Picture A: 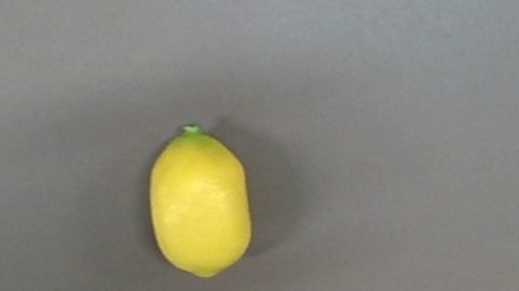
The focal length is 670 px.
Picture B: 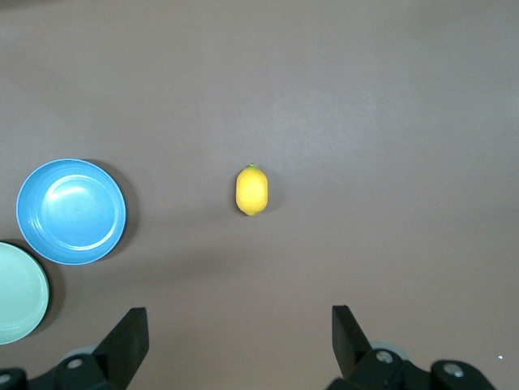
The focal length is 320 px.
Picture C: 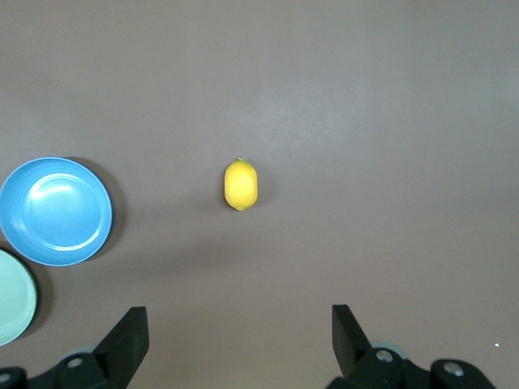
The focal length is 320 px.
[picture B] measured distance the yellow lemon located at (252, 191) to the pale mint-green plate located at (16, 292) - 497mm
